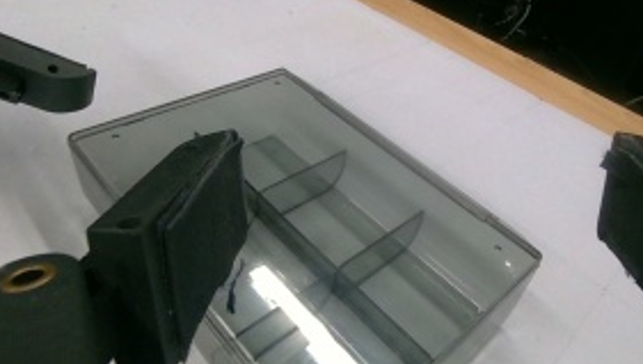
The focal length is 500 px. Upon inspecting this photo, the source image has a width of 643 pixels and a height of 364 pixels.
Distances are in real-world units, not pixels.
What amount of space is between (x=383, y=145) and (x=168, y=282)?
0.636ft

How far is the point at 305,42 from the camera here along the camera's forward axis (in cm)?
42.8

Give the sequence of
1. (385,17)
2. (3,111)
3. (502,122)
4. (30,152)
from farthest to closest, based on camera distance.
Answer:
(385,17) > (502,122) > (3,111) > (30,152)

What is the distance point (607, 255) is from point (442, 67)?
0.702ft

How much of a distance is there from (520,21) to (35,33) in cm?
170.9

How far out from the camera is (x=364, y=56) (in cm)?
42.0

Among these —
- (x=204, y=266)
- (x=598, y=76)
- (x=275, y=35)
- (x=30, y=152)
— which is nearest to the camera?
(x=204, y=266)

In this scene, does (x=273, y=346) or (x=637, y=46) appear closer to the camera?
(x=273, y=346)

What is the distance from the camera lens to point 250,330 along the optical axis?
0.224m

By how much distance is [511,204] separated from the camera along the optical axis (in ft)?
0.972

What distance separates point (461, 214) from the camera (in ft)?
0.753

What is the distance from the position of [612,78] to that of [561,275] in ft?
5.051

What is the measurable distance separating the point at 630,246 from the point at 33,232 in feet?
0.851

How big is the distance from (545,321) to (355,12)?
353 millimetres

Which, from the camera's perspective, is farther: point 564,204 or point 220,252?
point 564,204

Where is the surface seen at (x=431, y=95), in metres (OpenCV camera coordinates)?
(0.087, -0.069, 0.384)

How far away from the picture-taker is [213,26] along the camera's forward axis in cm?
43.2

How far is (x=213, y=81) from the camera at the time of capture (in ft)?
1.213

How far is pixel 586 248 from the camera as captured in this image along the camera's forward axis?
0.898ft

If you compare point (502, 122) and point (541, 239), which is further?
point (502, 122)

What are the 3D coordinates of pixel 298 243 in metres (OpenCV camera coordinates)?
(-0.010, 0.029, 0.240)

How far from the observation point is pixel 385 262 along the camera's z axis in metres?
0.251

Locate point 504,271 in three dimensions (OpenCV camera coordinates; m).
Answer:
(0.084, 0.041, 0.222)
